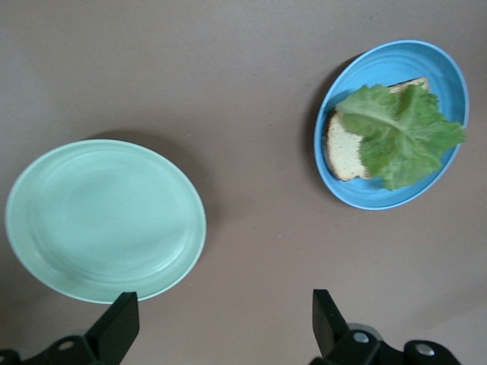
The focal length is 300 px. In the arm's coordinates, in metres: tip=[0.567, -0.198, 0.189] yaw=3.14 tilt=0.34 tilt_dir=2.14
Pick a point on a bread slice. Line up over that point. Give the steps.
Bread slice: at (342, 152)
Where the gripper would land: (205, 179)
Offset right in the image ≈ 0.162 m
Offset up in the image ≈ 0.025 m
Image right, in the arm's axes = (cos(yaw), sin(yaw)) = (cos(3.14), sin(3.14)) = (-1.000, 0.002)
Image up, in the arm's axes = (-sin(yaw), cos(yaw)) = (-0.002, -1.000)
Move = offset right · image right + offset up · image up = 0.162 · (-1.000, 0.002) + 0.025 · (-0.002, -1.000) = (-0.162, -0.025) m
New position = tip + move = (0.567, -0.198) + (-0.162, -0.025) = (0.405, -0.223) m
Distance to move = √((-0.162)² + (-0.025)²) = 0.164 m
Lined up before the move (within 0.02 m)? 0.164 ≥ 0.02, so no
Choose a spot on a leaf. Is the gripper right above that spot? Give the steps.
Leaf: at (403, 128)
Where the gripper would land: (205, 179)
Offset right in the image ≈ 0.220 m
Offset up in the image ≈ 0.054 m
Image right, in the arm's axes = (cos(yaw), sin(yaw)) = (cos(3.14), sin(3.14)) = (-1.000, 0.002)
Image up, in the arm's axes = (-sin(yaw), cos(yaw)) = (-0.002, -1.000)
Move = offset right · image right + offset up · image up = 0.220 · (-1.000, 0.002) + 0.054 · (-0.002, -1.000) = (-0.220, -0.054) m
New position = tip + move = (0.567, -0.198) + (-0.220, -0.054) = (0.347, -0.252) m
Distance to move = √((-0.220)² + (-0.054)²) = 0.227 m
Lined up (within 0.02 m)? 0.227 ≥ 0.02, so no
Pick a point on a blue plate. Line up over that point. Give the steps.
Blue plate: at (394, 62)
Where the gripper would land: (205, 179)
Offset right in the image ≈ 0.221 m
Offset up in the image ≈ 0.123 m
Image right, in the arm's axes = (cos(yaw), sin(yaw)) = (cos(3.14), sin(3.14)) = (-1.000, 0.002)
Image up, in the arm's axes = (-sin(yaw), cos(yaw)) = (-0.002, -1.000)
Move = offset right · image right + offset up · image up = 0.221 · (-1.000, 0.002) + 0.123 · (-0.002, -1.000) = (-0.221, -0.123) m
New position = tip + move = (0.567, -0.198) + (-0.221, -0.123) = (0.346, -0.321) m
Distance to move = √((-0.221)² + (-0.123)²) = 0.253 m
Lined up before the move (within 0.02 m)? 0.253 ≥ 0.02, so no
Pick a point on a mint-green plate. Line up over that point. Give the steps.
Mint-green plate: at (105, 220)
Where the gripper would land: (205, 179)
Offset right in the image ≈ -0.117 m
Offset up in the image ≈ -0.038 m
Image right, in the arm's axes = (cos(yaw), sin(yaw)) = (cos(3.14), sin(3.14)) = (-1.000, 0.002)
Image up, in the arm's axes = (-sin(yaw), cos(yaw)) = (-0.002, -1.000)
Move = offset right · image right + offset up · image up = -0.117 · (-1.000, 0.002) + (-0.038) · (-0.002, -1.000) = (0.117, 0.038) m
New position = tip + move = (0.567, -0.198) + (0.117, 0.038) = (0.684, -0.160) m
Distance to move = √(0.117² + 0.038²) = 0.123 m
Lined up before the move (within 0.02 m)? 0.123 ≥ 0.02, so no
